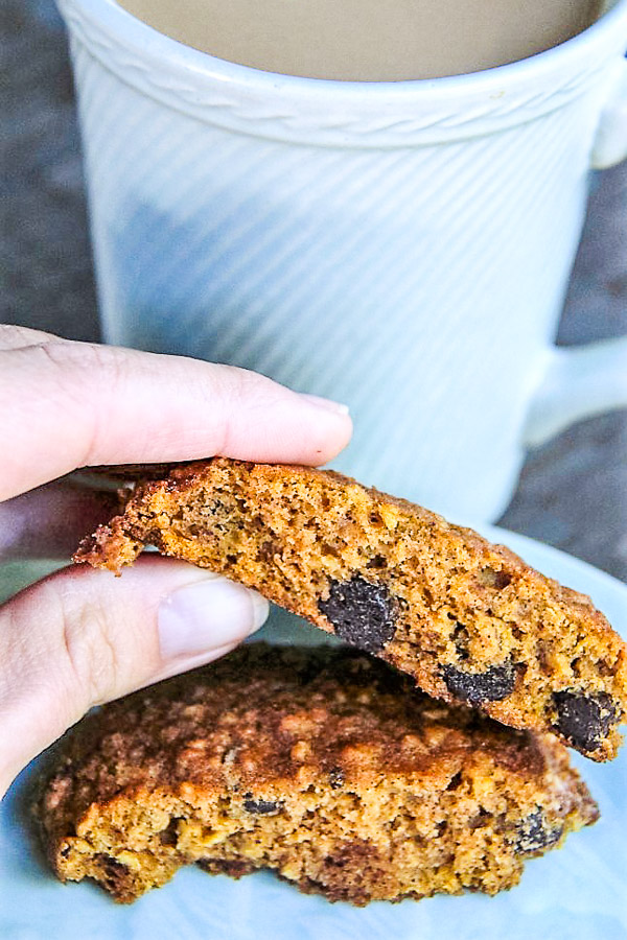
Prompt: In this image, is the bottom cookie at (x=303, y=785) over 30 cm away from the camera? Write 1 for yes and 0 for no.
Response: 0

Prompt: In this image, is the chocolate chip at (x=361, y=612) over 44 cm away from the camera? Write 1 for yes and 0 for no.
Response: 0

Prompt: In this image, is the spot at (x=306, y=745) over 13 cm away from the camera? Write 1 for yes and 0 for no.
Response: 1

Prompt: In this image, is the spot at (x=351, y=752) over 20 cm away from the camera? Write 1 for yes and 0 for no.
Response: 1

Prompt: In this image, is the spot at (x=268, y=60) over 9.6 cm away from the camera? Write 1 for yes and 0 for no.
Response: 1

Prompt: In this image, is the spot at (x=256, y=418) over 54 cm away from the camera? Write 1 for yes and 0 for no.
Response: 0

